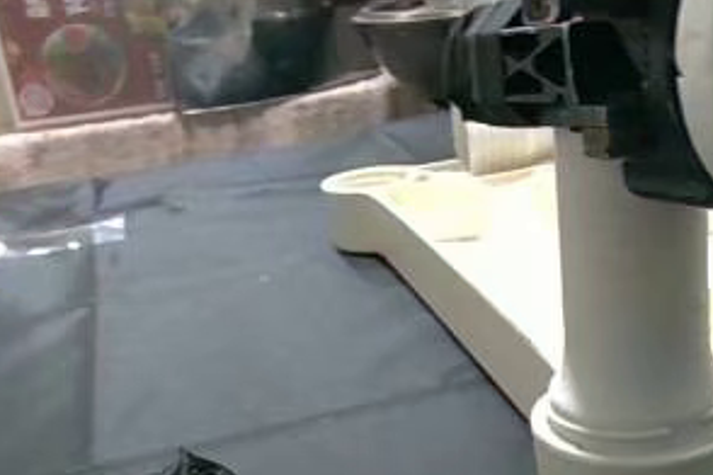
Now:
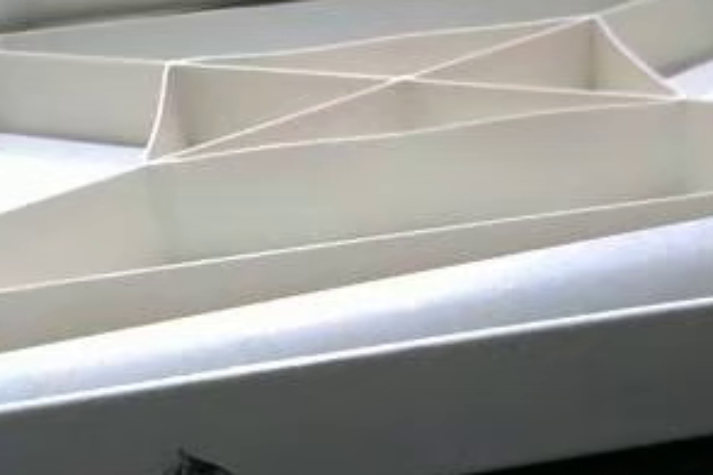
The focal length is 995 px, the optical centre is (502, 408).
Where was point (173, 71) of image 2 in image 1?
out of view
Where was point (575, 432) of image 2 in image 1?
out of view
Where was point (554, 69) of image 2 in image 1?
out of view
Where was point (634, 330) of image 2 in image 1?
out of view
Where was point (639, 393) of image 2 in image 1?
out of view
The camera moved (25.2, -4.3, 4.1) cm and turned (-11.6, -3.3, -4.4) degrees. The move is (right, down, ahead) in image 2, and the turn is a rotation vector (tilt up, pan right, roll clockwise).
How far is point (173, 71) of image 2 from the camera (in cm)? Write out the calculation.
Same point in image 1: out of view, so can't triangulate
Depth ~ 35.9 cm
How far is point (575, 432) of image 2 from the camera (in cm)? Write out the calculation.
Same point in image 1: out of view, so can't triangulate
Depth ~ 20.8 cm
